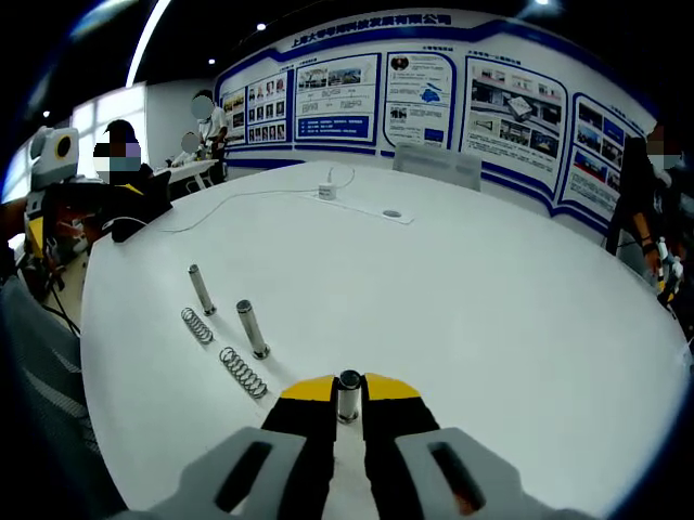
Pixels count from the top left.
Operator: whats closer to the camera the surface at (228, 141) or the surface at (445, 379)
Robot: the surface at (445, 379)
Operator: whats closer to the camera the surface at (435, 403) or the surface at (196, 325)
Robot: the surface at (435, 403)
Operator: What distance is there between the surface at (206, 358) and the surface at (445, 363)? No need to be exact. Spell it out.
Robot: twenty-one centimetres
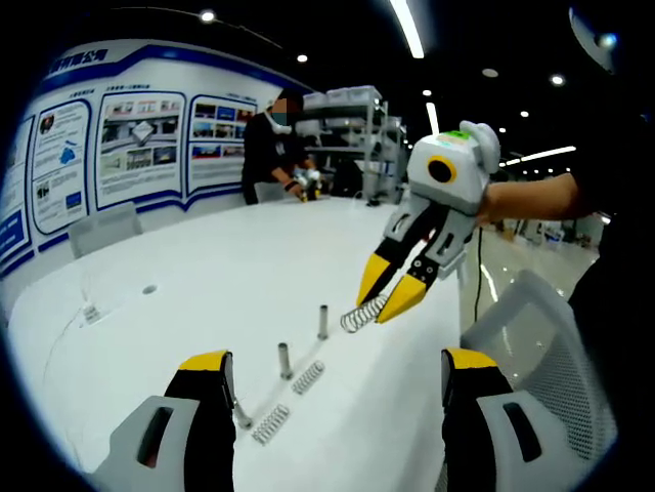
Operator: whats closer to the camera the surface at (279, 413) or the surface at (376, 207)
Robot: the surface at (279, 413)
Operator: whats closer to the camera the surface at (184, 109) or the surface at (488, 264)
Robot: the surface at (184, 109)
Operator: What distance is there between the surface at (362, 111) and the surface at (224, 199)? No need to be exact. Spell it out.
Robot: one hundred ninety centimetres
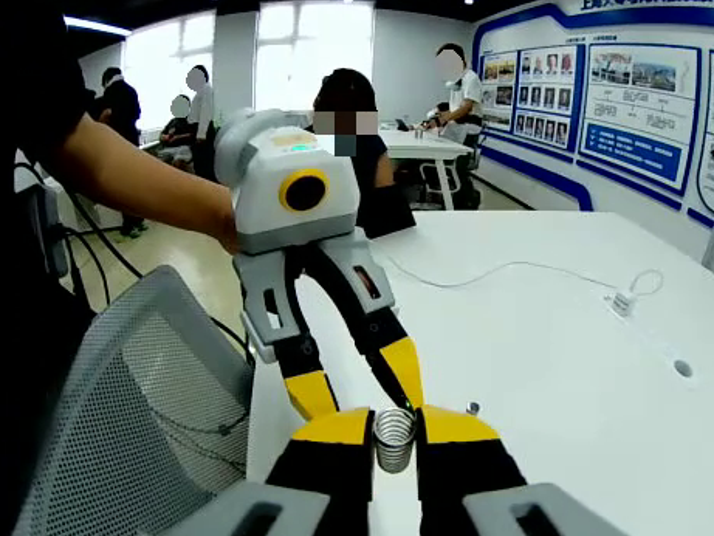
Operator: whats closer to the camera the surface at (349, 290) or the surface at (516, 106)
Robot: the surface at (349, 290)
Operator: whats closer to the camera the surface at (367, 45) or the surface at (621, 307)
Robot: the surface at (621, 307)
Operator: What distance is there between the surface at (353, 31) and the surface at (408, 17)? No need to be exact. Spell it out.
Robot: eighty-two centimetres
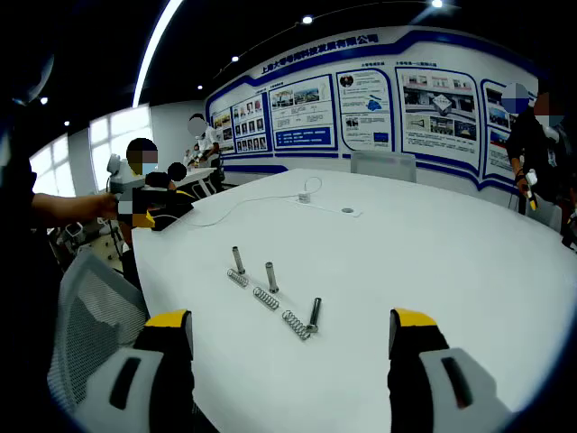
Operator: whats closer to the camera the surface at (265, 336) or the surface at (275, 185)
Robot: the surface at (265, 336)
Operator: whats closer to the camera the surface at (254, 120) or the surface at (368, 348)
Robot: the surface at (368, 348)
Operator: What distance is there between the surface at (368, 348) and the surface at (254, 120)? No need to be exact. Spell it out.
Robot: three hundred sixty-one centimetres
